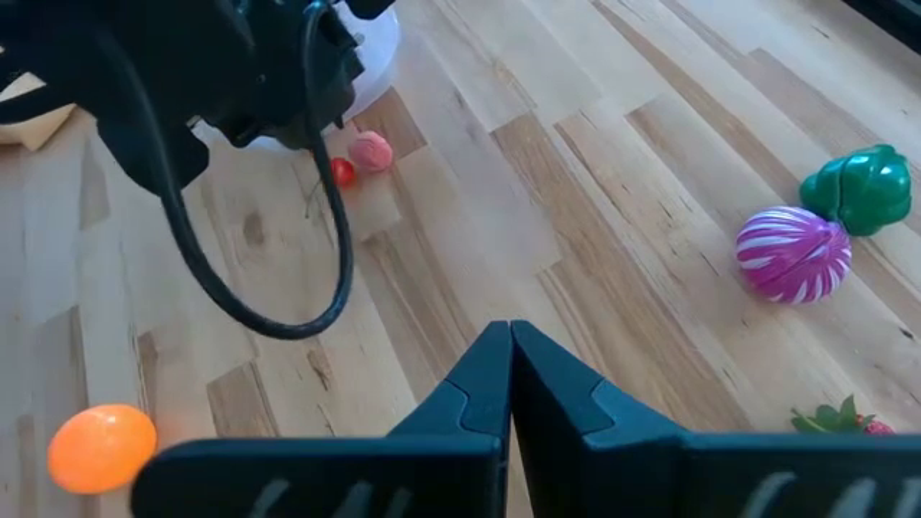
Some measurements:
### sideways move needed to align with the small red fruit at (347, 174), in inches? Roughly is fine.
4in left, approximately.

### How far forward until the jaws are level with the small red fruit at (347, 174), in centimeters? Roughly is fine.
27cm along the approach axis.

